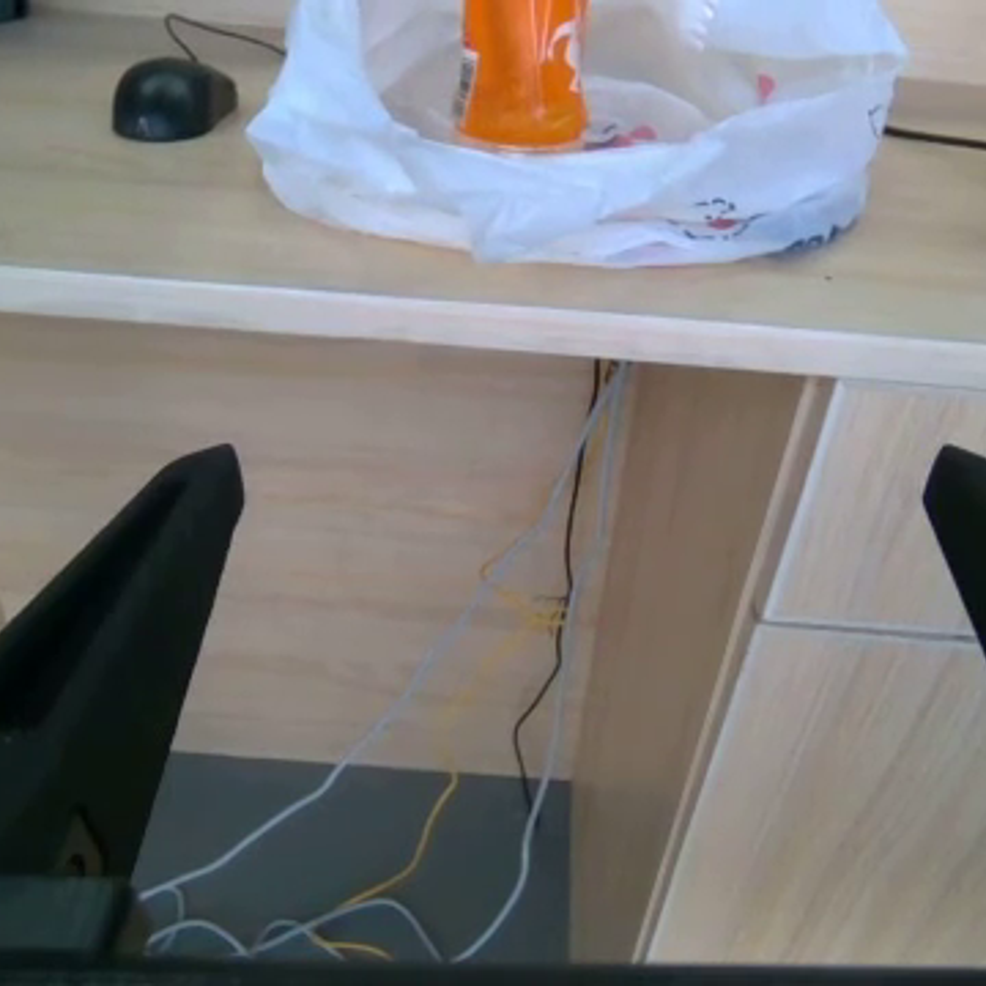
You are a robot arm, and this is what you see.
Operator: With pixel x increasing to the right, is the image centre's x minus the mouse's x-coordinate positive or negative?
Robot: positive
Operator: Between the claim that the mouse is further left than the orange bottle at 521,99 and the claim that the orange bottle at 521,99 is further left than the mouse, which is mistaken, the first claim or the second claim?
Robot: the second claim
